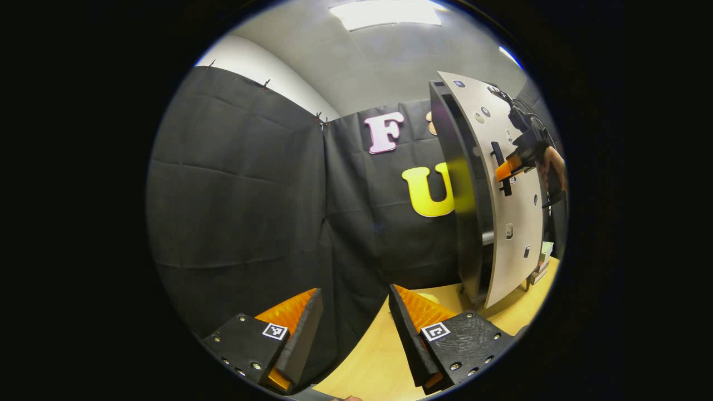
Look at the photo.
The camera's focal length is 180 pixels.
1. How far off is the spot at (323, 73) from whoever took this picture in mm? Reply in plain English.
The spot at (323, 73) appears at a camera distance of 1918 mm.
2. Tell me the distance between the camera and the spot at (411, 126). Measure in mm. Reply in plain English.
The distance between the camera and the spot at (411, 126) comes out to 972 mm.
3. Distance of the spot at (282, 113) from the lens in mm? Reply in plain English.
In this image, the depth of the spot at (282, 113) is roughly 1022 mm.
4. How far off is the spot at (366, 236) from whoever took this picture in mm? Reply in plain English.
The depth of the spot at (366, 236) is 950 mm.
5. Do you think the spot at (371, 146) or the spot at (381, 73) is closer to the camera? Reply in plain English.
In this photo, of the spot at (371, 146) and the spot at (381, 73), the one closer to the camera is the spot at (371, 146).
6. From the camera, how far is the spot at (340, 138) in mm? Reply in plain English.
The spot at (340, 138) lies at roughly 1192 mm from the camera.
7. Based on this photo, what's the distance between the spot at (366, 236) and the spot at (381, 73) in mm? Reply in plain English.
A string stretched from the spot at (366, 236) to the spot at (381, 73) would measure 2481 mm.
